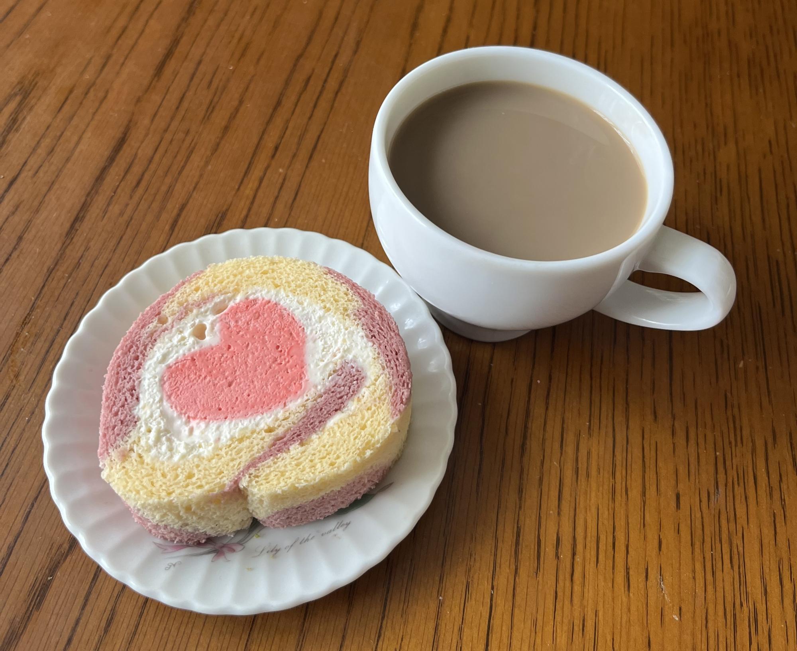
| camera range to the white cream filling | 29.9 centimetres. |
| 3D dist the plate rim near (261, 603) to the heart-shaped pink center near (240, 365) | 8.0 centimetres. |
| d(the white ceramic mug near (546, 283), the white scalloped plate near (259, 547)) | 12.8 centimetres. |
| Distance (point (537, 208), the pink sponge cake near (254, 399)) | 11.7 centimetres. |
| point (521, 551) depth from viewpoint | 31.1 centimetres. |
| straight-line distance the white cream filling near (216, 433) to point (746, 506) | 18.9 centimetres. |
